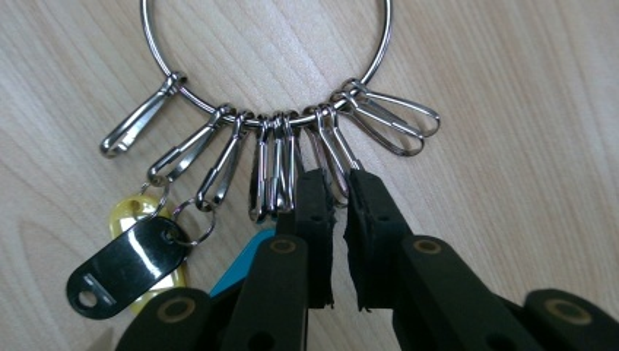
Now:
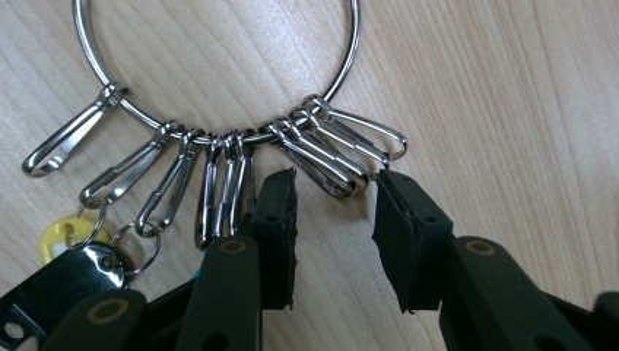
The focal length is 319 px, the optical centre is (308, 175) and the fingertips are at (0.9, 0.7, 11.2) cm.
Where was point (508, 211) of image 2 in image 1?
[538, 185]
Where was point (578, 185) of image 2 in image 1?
[607, 160]
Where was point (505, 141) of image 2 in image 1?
[533, 118]
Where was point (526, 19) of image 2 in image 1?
[547, 4]
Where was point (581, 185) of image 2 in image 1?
[610, 160]
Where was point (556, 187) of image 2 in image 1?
[585, 162]
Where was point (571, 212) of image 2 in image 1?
[601, 187]
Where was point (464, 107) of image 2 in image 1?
[492, 87]
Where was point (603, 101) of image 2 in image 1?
out of view
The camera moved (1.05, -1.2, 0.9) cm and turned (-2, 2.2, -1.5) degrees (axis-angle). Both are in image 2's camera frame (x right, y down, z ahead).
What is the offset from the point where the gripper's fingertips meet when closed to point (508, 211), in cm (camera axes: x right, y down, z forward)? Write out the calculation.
In image 1: (538, 185)
Lens distortion: small
With the camera's turn undone = (538, 185) rotated by (2, -2.2, 1.5) degrees = (520, 179)
Disparity in y = 179 - 211 = -32 px
Pixels from centre = 179 - 175 = 4 px
Depth = (focal length · move down - pixels from centre · move ahead) / disparity = (319 · (-1.2) - 4 · 0.9) / (-32) = (-382.8 - 3.6) / (-32) = -386.4 / (-32) = 12.1 cm
Right of the camera = (x - centre x) · depth / focal length = (508 - 308) · 12.1 / 319 = 7.6 cm
Down from the camera = (y - centre y) · depth / focal length = (211 - 175) · 12.1 / 319 = 1.4 cm
From the fingertips = (right, down, depth) - fingertips = (7.6, 1.4, 12.1) - (0.9, 0.7, 11.2) = (6.7, 0.7, 0.9) cm
Between the fingers? no
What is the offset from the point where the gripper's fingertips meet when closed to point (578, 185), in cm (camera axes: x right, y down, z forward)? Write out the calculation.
In image 1: (607, 160)
Lens distortion: small
With the camera's turn undone = (607, 160) rotated by (2, -2.2, 1.5) degrees = (586, 157)
Disparity in y = 157 - 185 = -28 px
Pixels from centre = 157 - 175 = -18 px
Depth = (focal length · move down - pixels from centre · move ahead) / disparity = (319 · (-1.2) - (-18) · 0.9) / (-28) = (-382.8 - (-16.2)) / (-28) = -366.6 / (-28) = 13.1 cm
Right of the camera = (x - centre x) · depth / focal length = (578 - 308) · 13.1 / 319 = 11.1 cm
Down from the camera = (y - centre y) · depth / focal length = (185 - 175) · 13.1 / 319 = 0.4 cm
From the fingertips = (right, down, depth) - fingertips = (11.1, 0.4, 13.1) - (0.9, 0.7, 11.2) = (10.2, -0.3, 1.9) cm
Between the fingers? no
